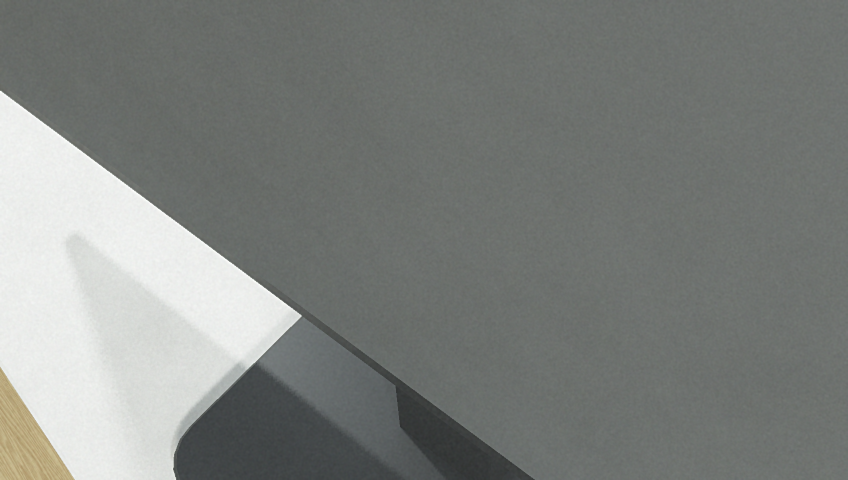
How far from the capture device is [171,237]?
22.77 inches

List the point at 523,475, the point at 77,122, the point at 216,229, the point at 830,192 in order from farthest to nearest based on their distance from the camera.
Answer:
the point at 77,122, the point at 216,229, the point at 523,475, the point at 830,192

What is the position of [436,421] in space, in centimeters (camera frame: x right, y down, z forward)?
(0.6, 8.2, 45.6)

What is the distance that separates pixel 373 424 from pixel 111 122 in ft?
0.623

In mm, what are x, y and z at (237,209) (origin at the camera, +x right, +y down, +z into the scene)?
(-76, -12, 411)

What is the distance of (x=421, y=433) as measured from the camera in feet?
1.582

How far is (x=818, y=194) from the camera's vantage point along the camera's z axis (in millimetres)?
191

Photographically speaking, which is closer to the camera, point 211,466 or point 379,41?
point 379,41

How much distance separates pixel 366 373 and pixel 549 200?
28.0cm

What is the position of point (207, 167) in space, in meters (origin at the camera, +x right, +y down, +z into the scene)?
(-0.086, -0.029, 0.401)

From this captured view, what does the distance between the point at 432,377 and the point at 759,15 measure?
0.245 m

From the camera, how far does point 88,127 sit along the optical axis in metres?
0.471

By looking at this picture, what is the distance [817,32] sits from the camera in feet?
0.545

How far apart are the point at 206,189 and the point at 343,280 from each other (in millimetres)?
78

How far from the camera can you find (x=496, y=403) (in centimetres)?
36.7

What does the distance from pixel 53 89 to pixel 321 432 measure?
0.206m

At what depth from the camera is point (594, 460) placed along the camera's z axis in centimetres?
34.3

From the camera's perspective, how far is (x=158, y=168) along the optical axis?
0.443 meters

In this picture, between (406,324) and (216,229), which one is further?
(216,229)

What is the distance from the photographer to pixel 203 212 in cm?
44.2

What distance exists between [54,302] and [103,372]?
5.6 cm

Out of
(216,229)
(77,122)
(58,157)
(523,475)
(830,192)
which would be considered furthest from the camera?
(58,157)

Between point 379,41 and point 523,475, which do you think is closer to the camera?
point 379,41
